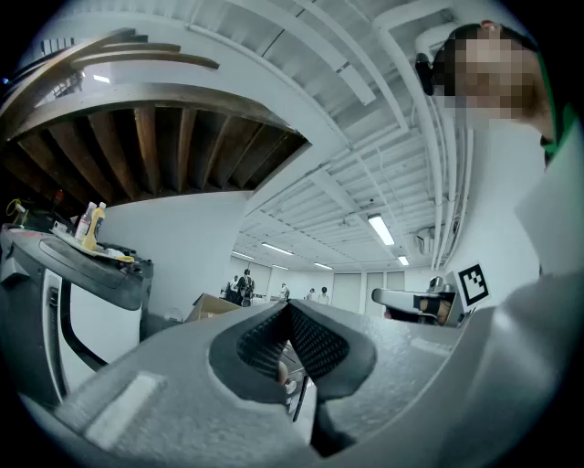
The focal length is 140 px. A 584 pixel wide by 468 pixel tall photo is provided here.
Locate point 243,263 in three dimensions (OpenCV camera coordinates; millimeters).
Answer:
(-2043, 1347, 5735)

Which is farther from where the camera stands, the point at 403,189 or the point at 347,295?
the point at 347,295

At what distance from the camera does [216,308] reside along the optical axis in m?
1.25

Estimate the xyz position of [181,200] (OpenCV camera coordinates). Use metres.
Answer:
(-1.360, -0.400, 1.438)

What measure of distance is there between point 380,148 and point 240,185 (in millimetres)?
1871

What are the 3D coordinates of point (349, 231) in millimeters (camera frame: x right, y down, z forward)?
(1395, -23, 3133)

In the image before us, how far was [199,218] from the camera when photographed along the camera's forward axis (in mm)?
1583

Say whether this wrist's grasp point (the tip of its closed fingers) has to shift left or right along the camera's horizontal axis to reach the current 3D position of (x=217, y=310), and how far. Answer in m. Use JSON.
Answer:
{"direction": "left", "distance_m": 0.779}

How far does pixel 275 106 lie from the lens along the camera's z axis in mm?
845

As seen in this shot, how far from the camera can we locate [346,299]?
4832 millimetres

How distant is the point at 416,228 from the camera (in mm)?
2368

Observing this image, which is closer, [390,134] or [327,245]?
[390,134]

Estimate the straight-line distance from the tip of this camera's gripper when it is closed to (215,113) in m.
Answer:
1.15

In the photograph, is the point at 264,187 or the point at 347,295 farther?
the point at 347,295

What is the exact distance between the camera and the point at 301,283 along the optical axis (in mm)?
5363

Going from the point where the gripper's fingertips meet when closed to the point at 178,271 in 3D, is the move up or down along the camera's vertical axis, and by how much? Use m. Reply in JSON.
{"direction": "down", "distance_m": 0.408}

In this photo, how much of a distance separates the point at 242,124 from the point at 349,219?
2049 mm

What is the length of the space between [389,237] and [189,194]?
3192 mm

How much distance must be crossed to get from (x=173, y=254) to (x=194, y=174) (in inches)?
37.60

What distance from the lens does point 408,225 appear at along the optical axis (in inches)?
92.53

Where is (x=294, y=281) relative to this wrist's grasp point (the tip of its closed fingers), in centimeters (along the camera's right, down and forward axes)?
(15.4, 193.8, 538.0)

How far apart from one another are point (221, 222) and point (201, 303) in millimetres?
1073

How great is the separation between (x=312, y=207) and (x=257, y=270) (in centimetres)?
397.5

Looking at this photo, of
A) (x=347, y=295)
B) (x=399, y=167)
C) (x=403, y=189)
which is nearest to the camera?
(x=399, y=167)

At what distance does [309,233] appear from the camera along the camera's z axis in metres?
3.61

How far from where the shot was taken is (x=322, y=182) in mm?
1599

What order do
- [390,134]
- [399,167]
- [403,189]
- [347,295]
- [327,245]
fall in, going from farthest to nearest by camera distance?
[347,295]
[327,245]
[403,189]
[399,167]
[390,134]
